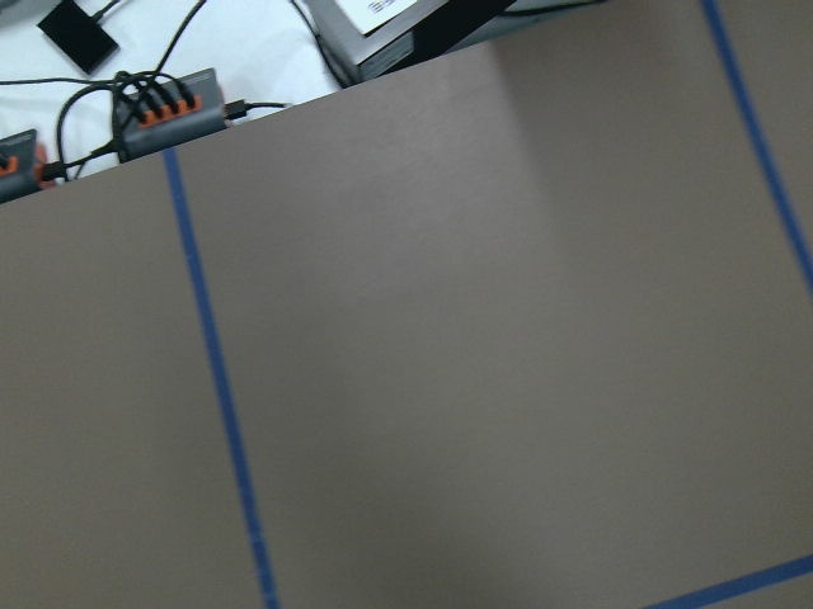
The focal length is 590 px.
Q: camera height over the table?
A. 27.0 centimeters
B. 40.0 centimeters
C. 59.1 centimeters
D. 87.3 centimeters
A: B
